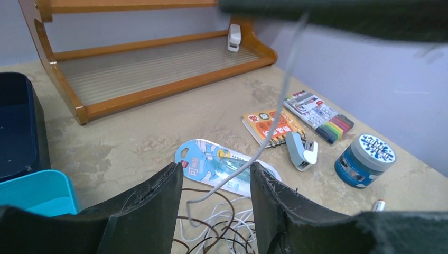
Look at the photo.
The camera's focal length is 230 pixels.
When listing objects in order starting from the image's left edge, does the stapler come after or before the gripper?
after

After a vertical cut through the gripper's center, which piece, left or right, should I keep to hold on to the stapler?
right

